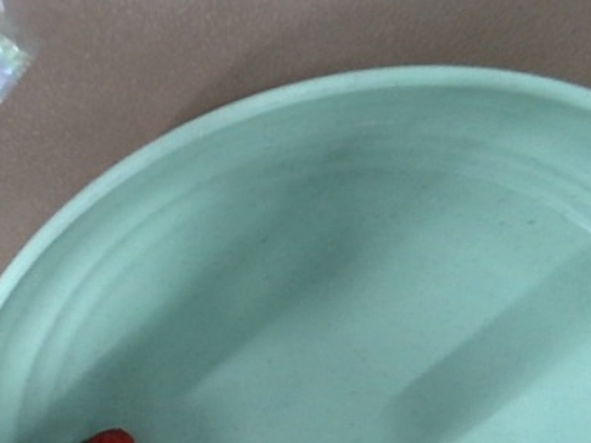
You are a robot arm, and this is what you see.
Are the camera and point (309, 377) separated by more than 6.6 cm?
Yep
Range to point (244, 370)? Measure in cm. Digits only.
15.7
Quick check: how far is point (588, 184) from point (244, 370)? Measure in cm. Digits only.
8.2
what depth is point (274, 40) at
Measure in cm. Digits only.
14.6
